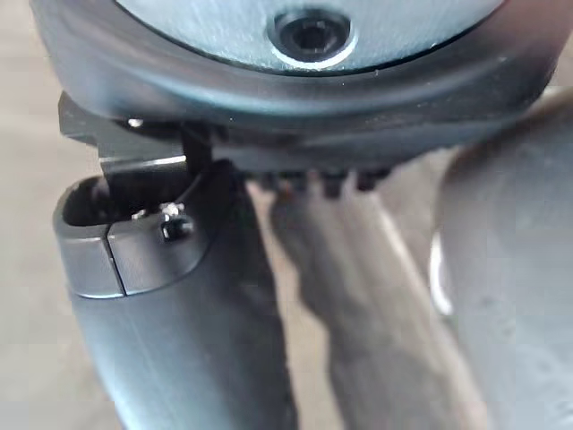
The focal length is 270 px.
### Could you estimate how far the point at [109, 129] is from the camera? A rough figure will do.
Around 6 cm.

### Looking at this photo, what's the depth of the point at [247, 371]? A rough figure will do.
It's roughly 7 cm from the lens.

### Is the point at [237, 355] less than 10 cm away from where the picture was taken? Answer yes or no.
yes

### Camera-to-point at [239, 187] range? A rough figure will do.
About 7 cm from the camera.

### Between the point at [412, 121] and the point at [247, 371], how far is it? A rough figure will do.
Somewhere around 7 cm.

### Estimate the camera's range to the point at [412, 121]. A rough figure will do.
The point at [412, 121] sits about 6 cm away.

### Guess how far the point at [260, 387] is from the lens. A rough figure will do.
About 7 cm.

